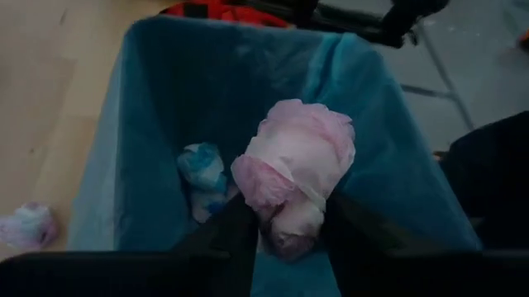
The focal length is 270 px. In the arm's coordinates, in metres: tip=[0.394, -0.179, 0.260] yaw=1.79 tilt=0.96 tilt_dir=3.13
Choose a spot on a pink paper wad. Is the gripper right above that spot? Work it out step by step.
Pink paper wad: at (293, 186)
Going straight down, the gripper lands at: (291, 197)
Error right in the image ≈ -0.007 m
Error up in the image ≈ -0.005 m, after correcting for the viewing angle (in raw pixels, the point is above the landing spot)
Image right, in the arm's axes = (cos(yaw), sin(yaw)) = (cos(1.79), sin(1.79)) = (-0.217, 0.976)
Image up, in the arm's axes = (-sin(yaw), cos(yaw)) = (-0.976, -0.217)
Move = error right × image right + error up × image up = -0.007 × (-0.217, 0.976) + (-0.005) × (-0.976, -0.217) = (0.006, -0.006) m
Goal = tip + move = (0.394, -0.179) + (0.006, -0.006) = (0.400, -0.185) m
Distance to move = √(0.006² + (-0.006)²) = 0.008 m
Lined up (within 0.02 m)? 0.008 < 0.02, so yes
